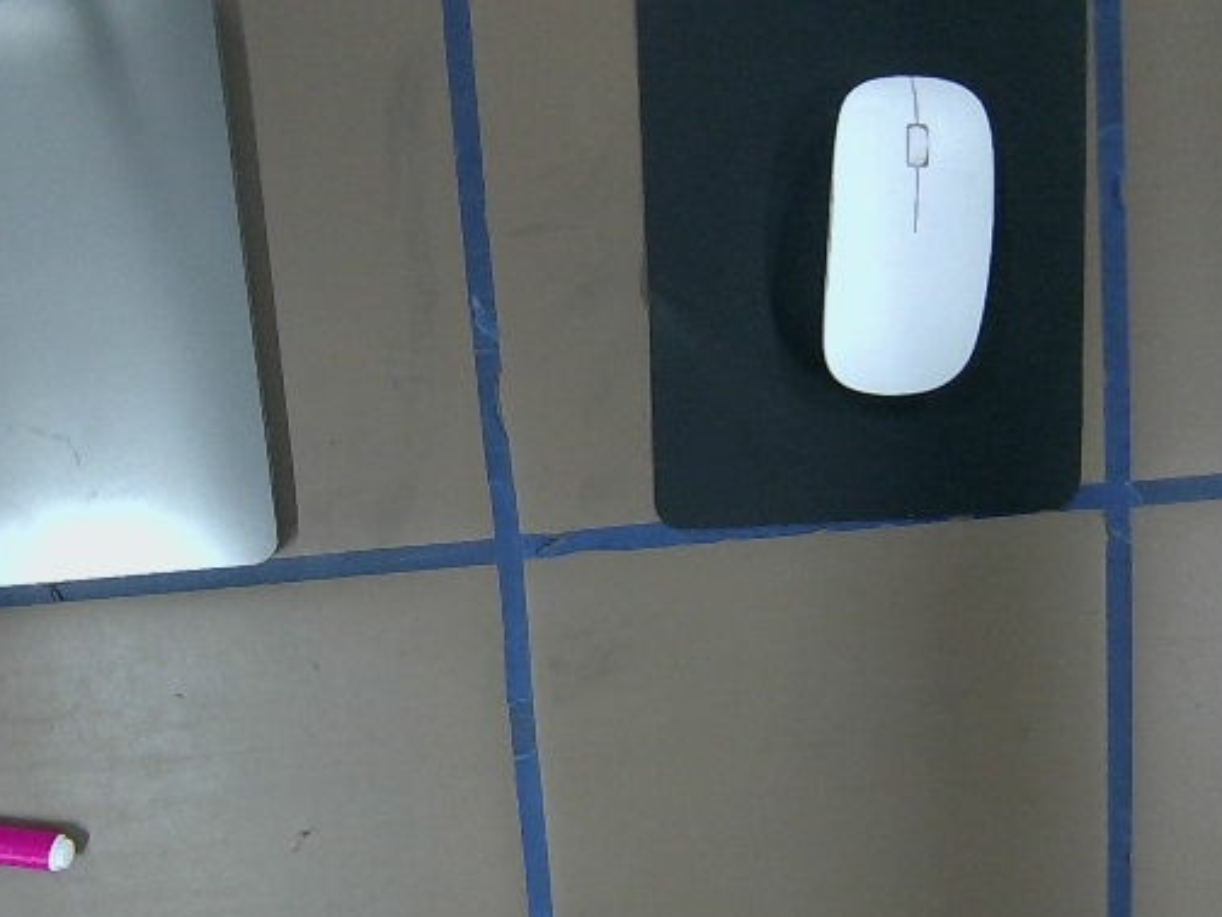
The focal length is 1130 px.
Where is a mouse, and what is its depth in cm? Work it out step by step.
Pixel: (908, 229)
Edge pixels: (903, 395), (918, 75)
Size in pixels = √((918 - 903)² + (395 - 75)²) = 320 px
Physical size ≈ 11.3 cm
Distance = focal length · physical size / size in pixels = 1130 · 11.3 / 320 = 39.9 cm
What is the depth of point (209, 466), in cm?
43.4
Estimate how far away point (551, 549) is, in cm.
44.5
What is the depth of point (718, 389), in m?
0.43
